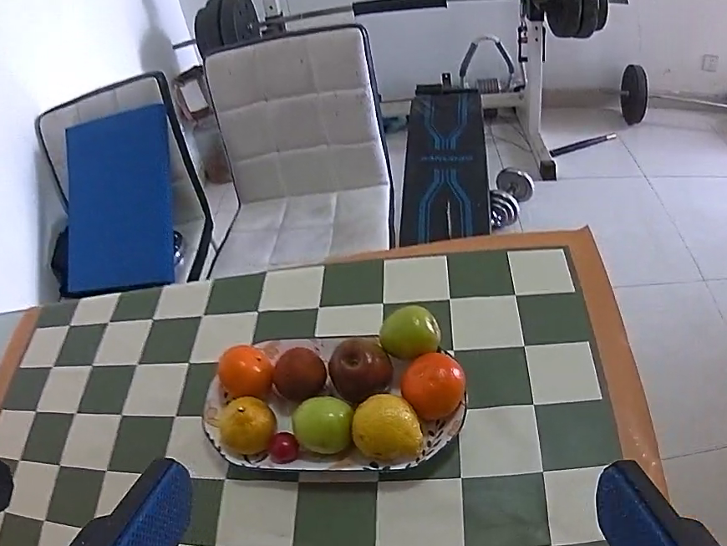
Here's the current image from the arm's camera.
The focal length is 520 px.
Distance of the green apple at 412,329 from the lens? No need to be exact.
20 inches
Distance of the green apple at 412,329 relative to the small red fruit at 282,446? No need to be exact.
7 inches
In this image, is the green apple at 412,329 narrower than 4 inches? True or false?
True
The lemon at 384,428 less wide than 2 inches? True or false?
False
